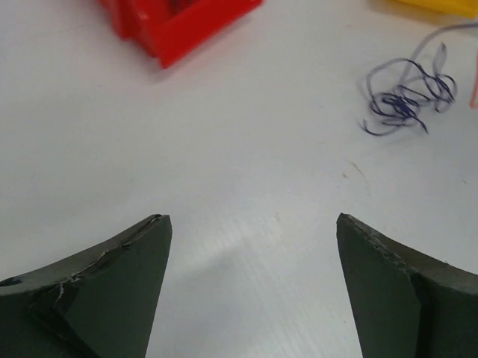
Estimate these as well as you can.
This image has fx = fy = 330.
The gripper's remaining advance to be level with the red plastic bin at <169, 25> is 15.9 cm.
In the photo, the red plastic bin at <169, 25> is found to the left of the gripper.
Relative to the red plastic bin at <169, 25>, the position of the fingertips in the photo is lower.
